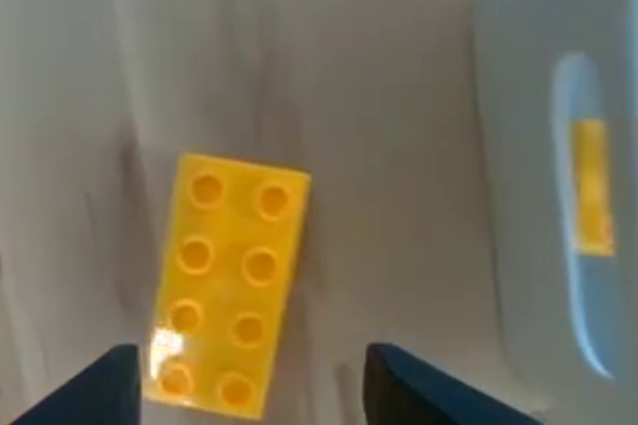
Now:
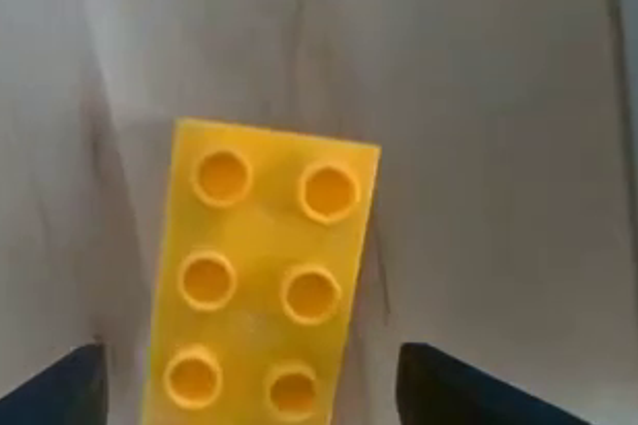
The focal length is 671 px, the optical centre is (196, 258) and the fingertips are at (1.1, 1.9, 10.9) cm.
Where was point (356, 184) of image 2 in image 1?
[291, 198]
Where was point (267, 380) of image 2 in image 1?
[232, 321]
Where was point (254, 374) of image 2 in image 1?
[224, 317]
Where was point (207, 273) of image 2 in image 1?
[196, 250]
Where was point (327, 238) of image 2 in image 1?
[273, 231]
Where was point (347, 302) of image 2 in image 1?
[285, 272]
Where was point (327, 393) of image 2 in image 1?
[271, 332]
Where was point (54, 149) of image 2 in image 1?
[99, 168]
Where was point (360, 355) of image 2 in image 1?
[298, 310]
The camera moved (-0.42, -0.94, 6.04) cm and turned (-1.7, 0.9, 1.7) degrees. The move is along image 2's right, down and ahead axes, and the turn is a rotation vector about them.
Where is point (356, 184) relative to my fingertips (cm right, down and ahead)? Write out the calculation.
Same point in image 1: (291, 198)
Lens distortion: small
Without the rotation = (291, 198) rotated by (1.7, -0.9, -1.7) degrees = (278, 175)
Parallax in x = 278 − 356 = -78 px
Pixels from centre = 278 − 196 = 82 px
Depth = (focal length × move right − pixels from centre × move ahead) / parallax = (671 × (-0.42) − 82 × 6.04) / (-78) = (-281.82 − 495.28) / (-78) = -777.1 / (-78) = 10.0 cm
Right of the camera = (x − centre x) × depth / focal length = (356 − 196) × 10.0 / 671 = 2.4 cm
Down from the camera = (y − centre y) × depth / focal length = (184 − 258) × 10.0 / 671 = -1.1 cm
Offset = (right, down, depth) − fingertips = (2.4, -1.1, 10.0) − (1.1, 1.9, 10.9) = (1.3, -3.0, -0.9) cm
Between the fingers? no
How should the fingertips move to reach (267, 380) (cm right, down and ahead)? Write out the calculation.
Same point in image 1: (232, 321)
Lens distortion: small
Without the rotation = (232, 321) rotated by (1.7, -0.9, -1.7) degrees = (223, 300)
Parallax in y = 300 − 380 = -80 px
Pixels from centre = 300 − 258 = 42 px
Depth = (focal length × move down − pixels from centre × move ahead) / parallax = (671 × (-0.94) − 42 × 6.04) / (-80) = (-630.74 − 253.68) / (-80) = -884.42 / (-80) = 11.1 cm
Right of the camera = (x − centre x) × depth / focal length = (267 − 196) × 11.1 / 671 = 1.2 cm
Down from the camera = (y − centre y) × depth / focal length = (380 − 258) × 11.1 / 671 = 2.0 cm
Offset = (right, down, depth) − fingertips = (1.2, 2.0, 11.1) − (1.1, 1.9, 10.9) = (0.1, 0.1, 0.2) cm
Between the fingers? yes
